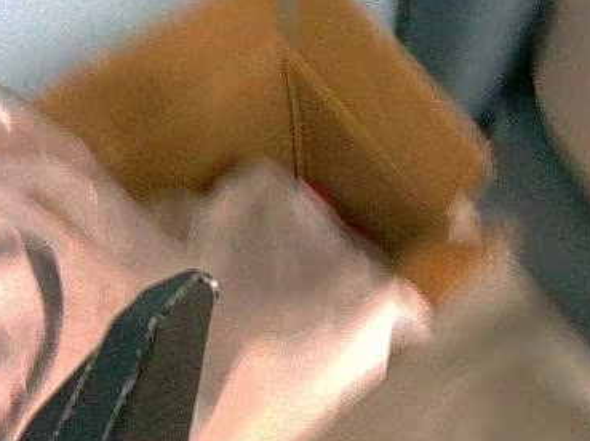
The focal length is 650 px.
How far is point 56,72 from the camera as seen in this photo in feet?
1.319

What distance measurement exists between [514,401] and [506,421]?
1.02 inches

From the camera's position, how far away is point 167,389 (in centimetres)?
9.1

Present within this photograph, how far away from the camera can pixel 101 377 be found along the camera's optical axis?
80 mm

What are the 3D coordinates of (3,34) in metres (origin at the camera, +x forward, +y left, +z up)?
(0.360, 0.151, 0.098)

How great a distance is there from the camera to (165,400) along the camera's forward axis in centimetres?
9.0

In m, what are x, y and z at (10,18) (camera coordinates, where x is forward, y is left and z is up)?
(0.355, 0.146, 0.105)

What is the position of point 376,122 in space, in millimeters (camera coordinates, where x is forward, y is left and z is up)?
(486, -61, 74)

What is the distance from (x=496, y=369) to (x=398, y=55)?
0.508 m

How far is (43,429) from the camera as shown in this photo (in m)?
0.075

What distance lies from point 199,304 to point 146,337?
2.2cm

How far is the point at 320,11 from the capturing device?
1.412 ft

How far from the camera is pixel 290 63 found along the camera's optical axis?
18.80 inches

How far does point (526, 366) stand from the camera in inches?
31.05

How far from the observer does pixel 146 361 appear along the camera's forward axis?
0.083 m
